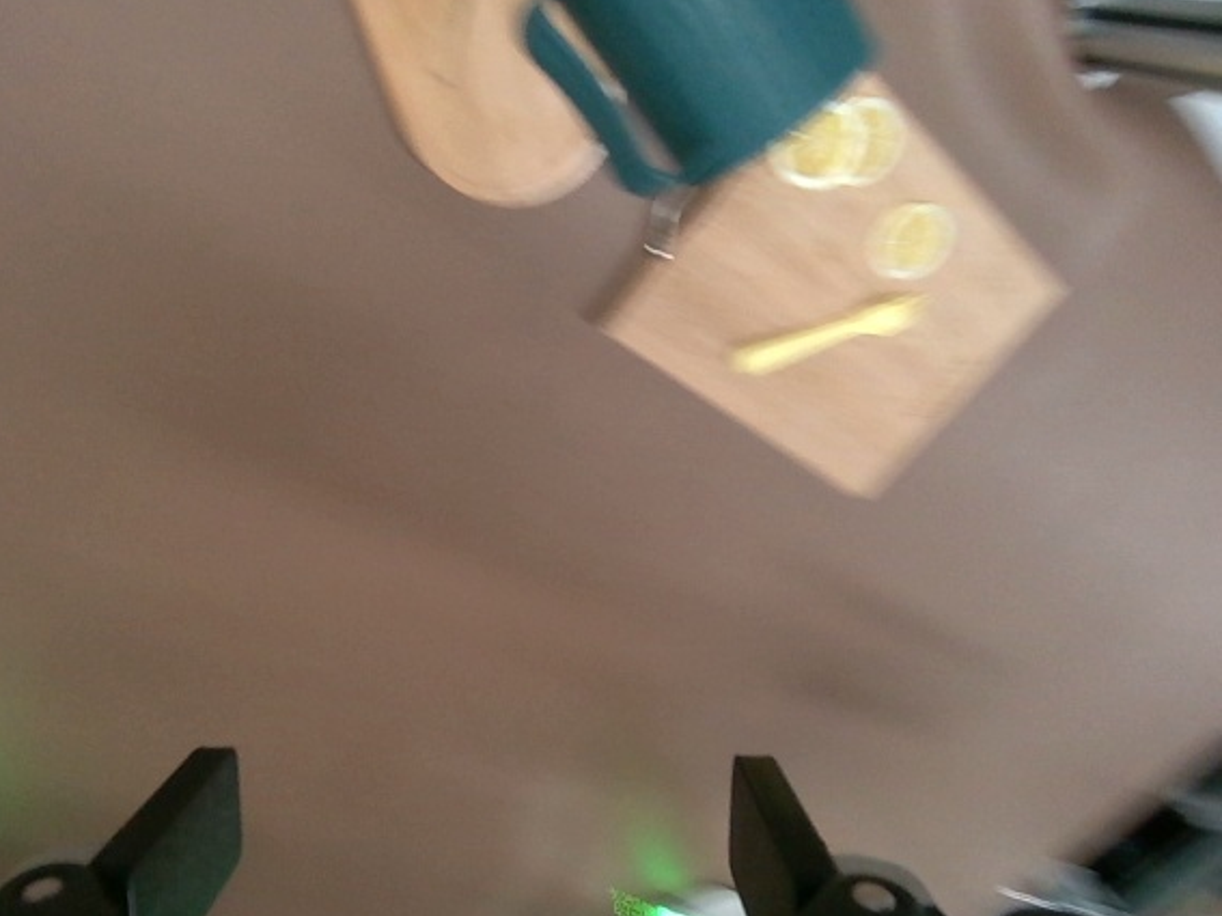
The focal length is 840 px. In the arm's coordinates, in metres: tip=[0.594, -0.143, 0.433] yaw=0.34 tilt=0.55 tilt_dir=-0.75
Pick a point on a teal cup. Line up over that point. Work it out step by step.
Teal cup: at (727, 50)
Spot straight below the gripper: (323, 221)
Gap right in the image ~ 0.124 m
Gap up in the image ~ 0.113 m
Image right, in the arm's axes = (cos(yaw), sin(yaw)) = (cos(0.34), sin(0.34)) = (0.943, 0.333)
Image up, in the arm's axes = (-sin(yaw), cos(yaw)) = (-0.333, 0.943)
Move = gap right * image right + gap up * image up = 0.124 * (0.943, 0.333) + 0.113 * (-0.333, 0.943) = (0.079, 0.148) m
New position = tip + move = (0.594, -0.143) + (0.079, 0.148) = (0.673, 0.005) m
Distance to move = sqrt(0.079**2 + 0.148**2) = 0.168 m
Lined up before moving (within 0.02 m)? 0.168 >= 0.02, so no
